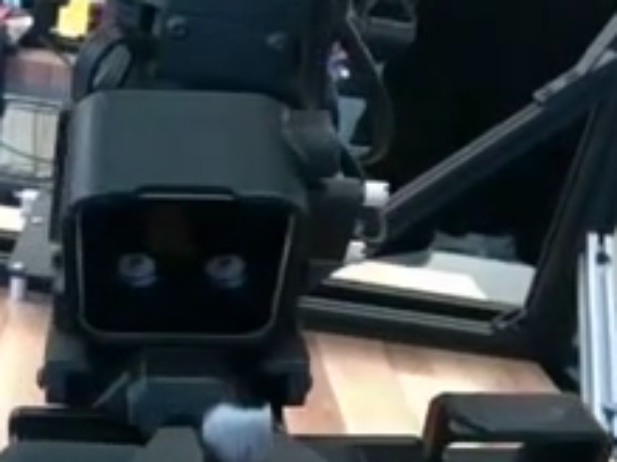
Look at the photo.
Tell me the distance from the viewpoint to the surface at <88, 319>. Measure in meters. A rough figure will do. 0.19
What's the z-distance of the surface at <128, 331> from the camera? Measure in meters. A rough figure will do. 0.19
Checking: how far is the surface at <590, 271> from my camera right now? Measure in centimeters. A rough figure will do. 72
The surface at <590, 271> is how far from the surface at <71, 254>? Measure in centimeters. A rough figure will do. 60
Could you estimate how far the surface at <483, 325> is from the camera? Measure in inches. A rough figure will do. 30
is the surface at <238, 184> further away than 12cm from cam yes
